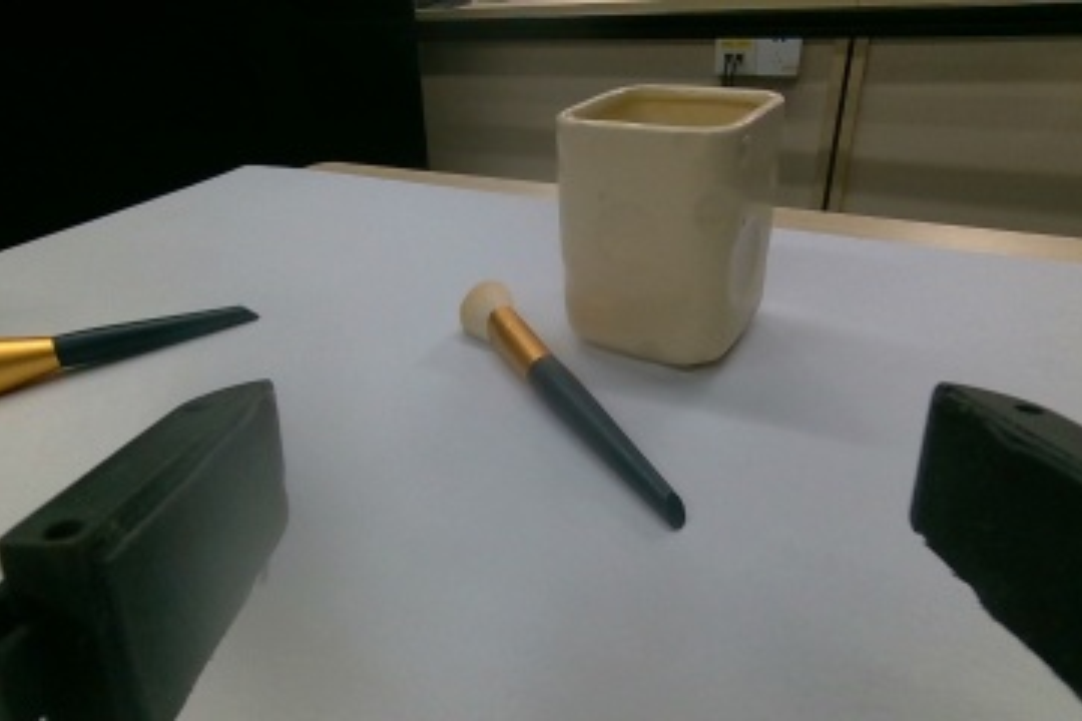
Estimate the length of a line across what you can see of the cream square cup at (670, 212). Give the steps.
Physical size ≈ 13.4 cm
Edge pixels: (670, 85), (670, 365)
Size in pixels = 365 - 85 = 280 px
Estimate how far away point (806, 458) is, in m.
0.244
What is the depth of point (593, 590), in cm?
20.1
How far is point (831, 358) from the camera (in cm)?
29.8
